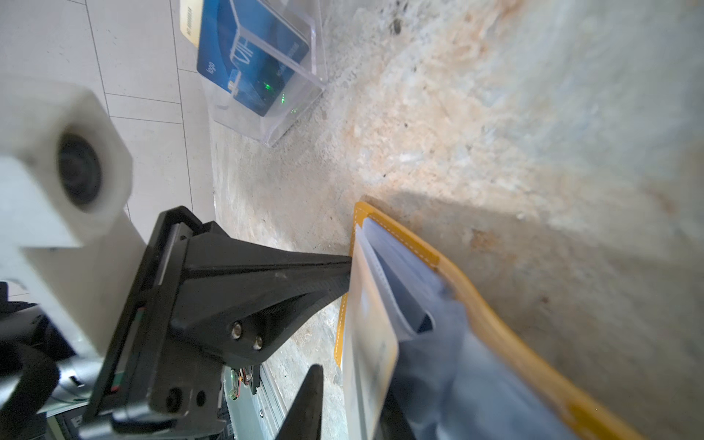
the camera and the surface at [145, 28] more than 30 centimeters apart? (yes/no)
yes
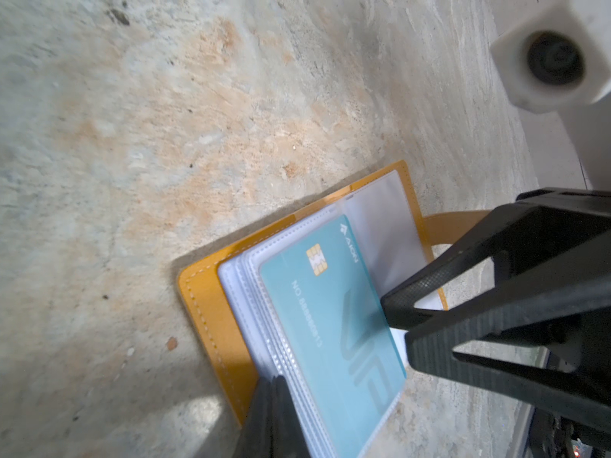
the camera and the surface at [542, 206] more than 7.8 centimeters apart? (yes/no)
yes
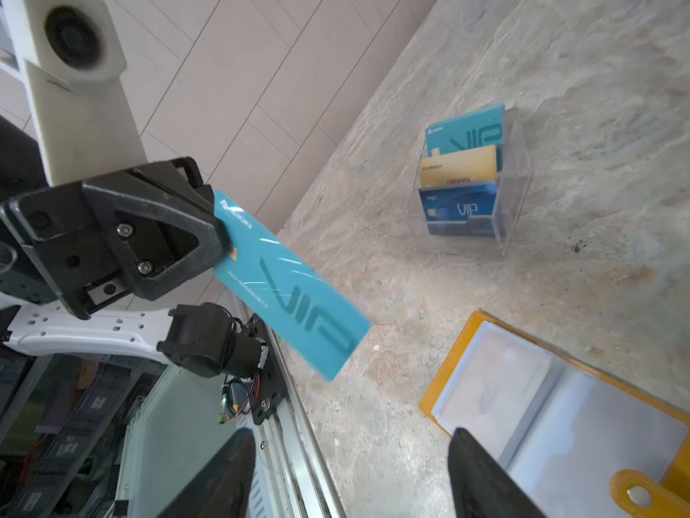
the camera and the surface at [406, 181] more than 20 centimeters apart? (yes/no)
yes
